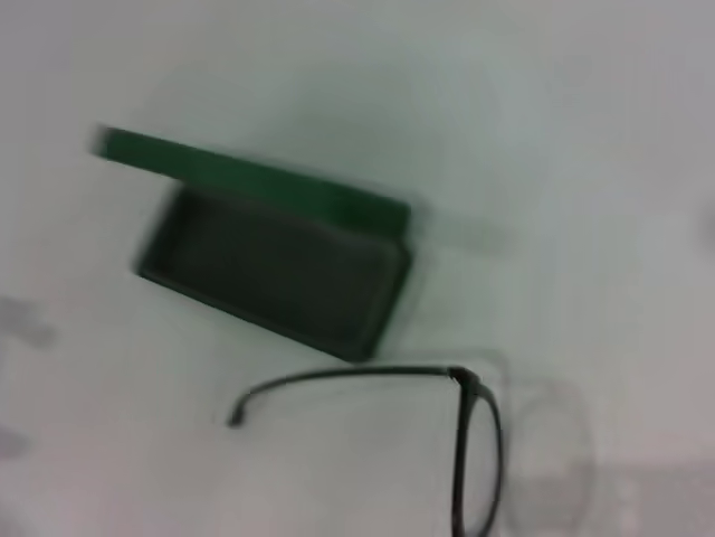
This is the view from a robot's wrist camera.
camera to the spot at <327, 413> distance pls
Approximately 0.330 metres.
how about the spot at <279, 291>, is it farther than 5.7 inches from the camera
Yep.
